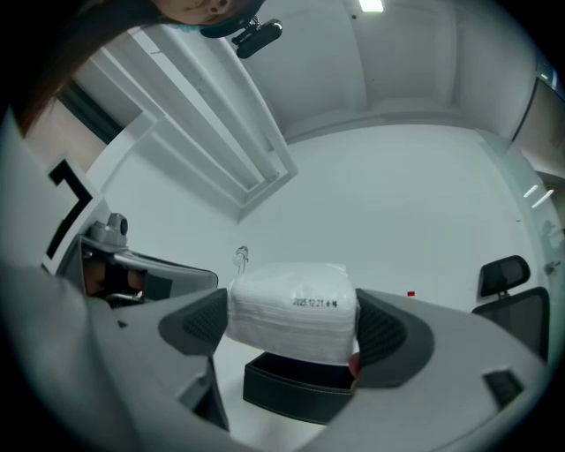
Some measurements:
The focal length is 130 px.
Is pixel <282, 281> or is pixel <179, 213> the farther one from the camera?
Pixel <179, 213> is farther.
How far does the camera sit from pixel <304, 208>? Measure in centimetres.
91.7 centimeters.
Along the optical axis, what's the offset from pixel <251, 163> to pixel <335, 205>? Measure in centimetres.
I'd say -34.9 centimeters.
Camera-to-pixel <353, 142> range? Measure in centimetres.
I'd say 100.2 centimeters.
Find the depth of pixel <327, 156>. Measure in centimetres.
About 104.7 centimeters from the camera.
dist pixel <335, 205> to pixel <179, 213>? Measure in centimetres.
Around 99.6 centimeters.
